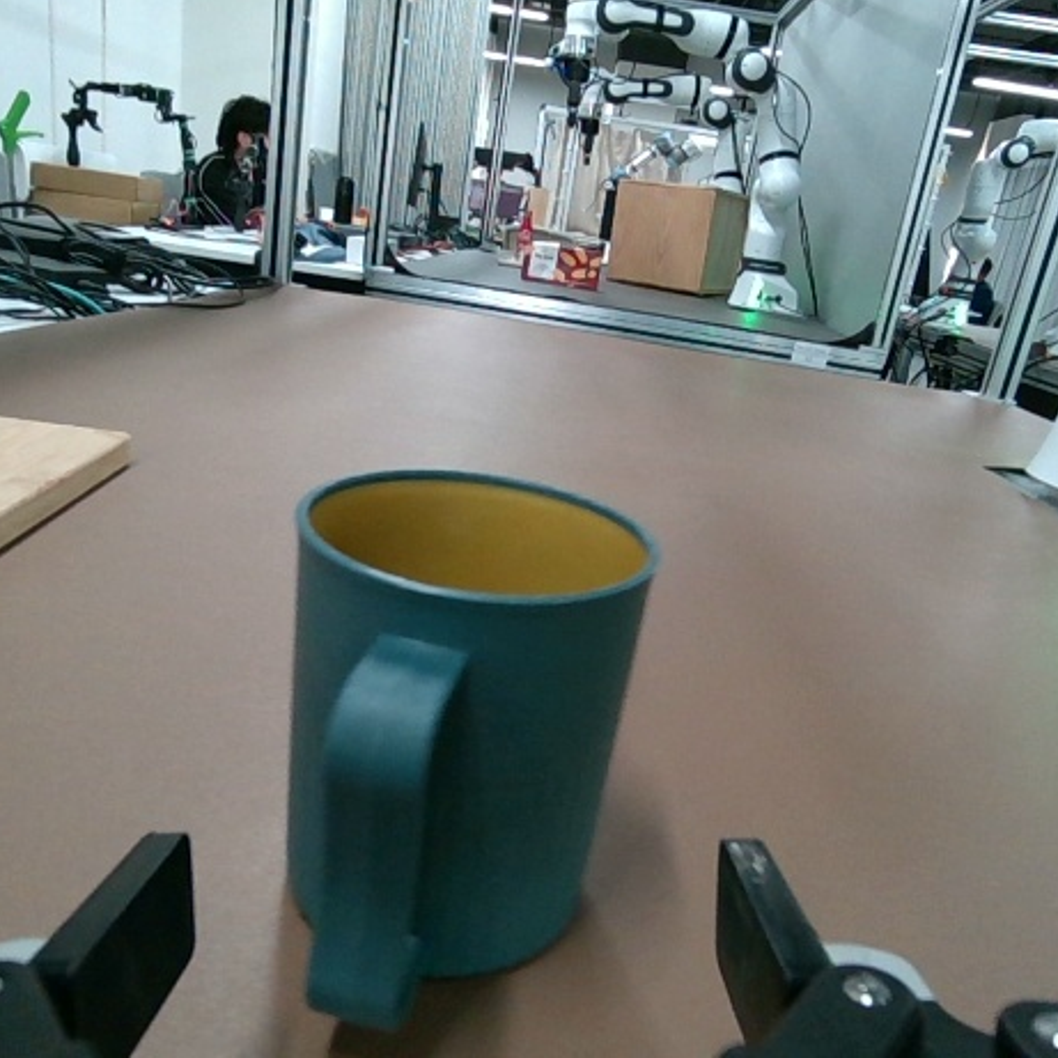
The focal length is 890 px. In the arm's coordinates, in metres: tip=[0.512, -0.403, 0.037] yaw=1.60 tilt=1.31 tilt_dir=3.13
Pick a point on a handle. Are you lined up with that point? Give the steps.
Handle: pixel (398, 691)
Where the gripper would land if it went straight down: (435, 1031)
Gap right in the image ~ -0.014 m
Gap up in the image ~ 0.001 m
Image right, in the arm's axes = (cos(yaw), sin(yaw)) = (cos(1.60), sin(1.60)) = (-0.029, 1.000)
Image up, in the arm's axes = (-sin(yaw), cos(yaw)) = (-1.000, -0.029)
Move = gap right * image right + gap up * image up = -0.014 * (-0.029, 1.000) + 0.001 * (-1.000, -0.029) = (-0.001, -0.014) m
New position = tip + move = (0.512, -0.403) + (-0.001, -0.014) = (0.511, -0.417) m
Length of the move = sqrt((-0.001)**2 + (-0.014)**2) = 0.014 m
Lined up (within 0.02 m)? 0.014 < 0.02, so yes
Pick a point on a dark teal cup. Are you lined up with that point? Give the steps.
Dark teal cup: pixel (469, 604)
Where the gripper would land if it went straight down: (435, 1031)
Gap right in the image ~ -0.003 m
Gap up in the image ~ 0.015 m
Image right, in the arm's axes = (cos(yaw), sin(yaw)) = (cos(1.60), sin(1.60)) = (-0.029, 1.000)
Image up, in the arm's axes = (-sin(yaw), cos(yaw)) = (-1.000, -0.029)
Move = gap right * image right + gap up * image up = -0.003 * (-0.029, 1.000) + 0.015 * (-1.000, -0.029) = (-0.015, -0.003) m
New position = tip + move = (0.512, -0.403) + (-0.015, -0.003) = (0.497, -0.406) m
Length of the move = sqrt((-0.015)**2 + (-0.003)**2) = 0.015 m
Lined up (within 0.02 m)? 0.015 < 0.02, so yes
